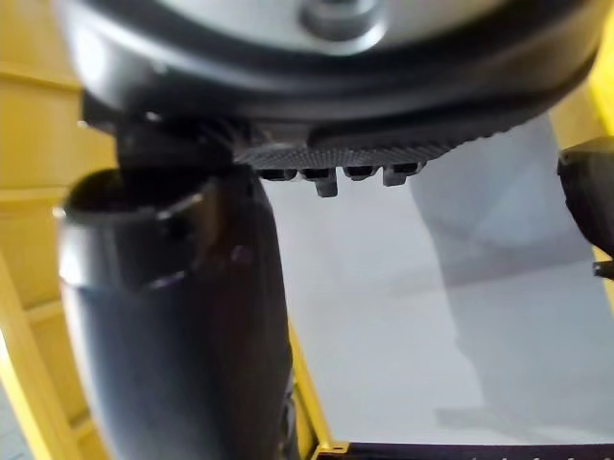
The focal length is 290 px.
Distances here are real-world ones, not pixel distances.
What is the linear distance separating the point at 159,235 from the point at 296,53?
39 mm

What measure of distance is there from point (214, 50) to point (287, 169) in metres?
0.040

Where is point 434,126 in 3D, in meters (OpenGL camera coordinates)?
(0.027, 0.025, -0.066)

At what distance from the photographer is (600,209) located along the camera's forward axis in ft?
0.328

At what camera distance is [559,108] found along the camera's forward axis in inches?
5.71

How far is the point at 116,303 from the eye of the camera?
0.055 metres

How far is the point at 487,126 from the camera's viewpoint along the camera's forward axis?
0.066m

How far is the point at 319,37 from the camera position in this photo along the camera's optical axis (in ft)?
0.166

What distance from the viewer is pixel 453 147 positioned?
0.074 m

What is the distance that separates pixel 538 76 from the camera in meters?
0.060

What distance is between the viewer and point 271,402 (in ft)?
0.215

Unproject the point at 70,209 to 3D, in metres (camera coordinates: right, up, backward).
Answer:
(-0.039, 0.004, -0.046)

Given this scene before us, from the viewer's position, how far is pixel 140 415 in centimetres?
5.6

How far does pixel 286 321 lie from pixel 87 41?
7.9cm

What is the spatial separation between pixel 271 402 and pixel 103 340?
37mm

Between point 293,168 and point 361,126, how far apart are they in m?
0.029

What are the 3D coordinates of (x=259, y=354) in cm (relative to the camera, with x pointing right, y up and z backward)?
(-1.2, -2.5, -6.2)
